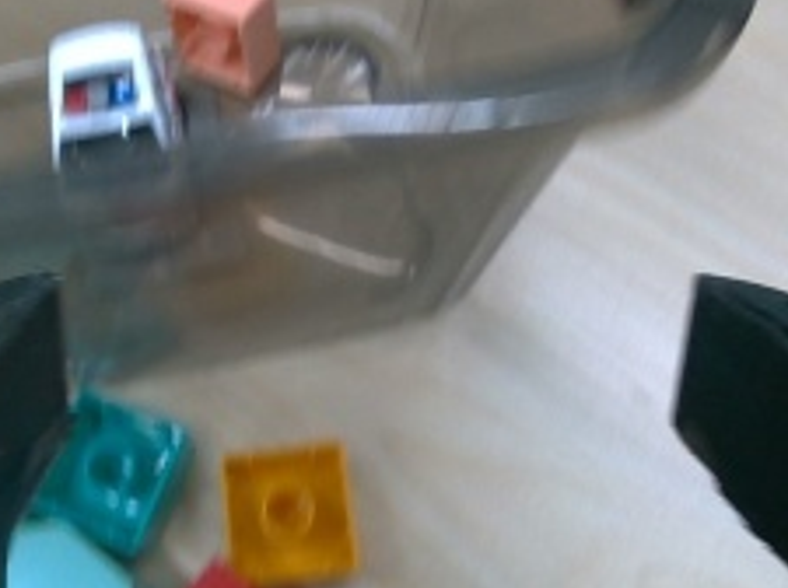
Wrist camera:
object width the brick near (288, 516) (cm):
3
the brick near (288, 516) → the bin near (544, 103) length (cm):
13
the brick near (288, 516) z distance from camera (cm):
19
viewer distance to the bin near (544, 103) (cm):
11
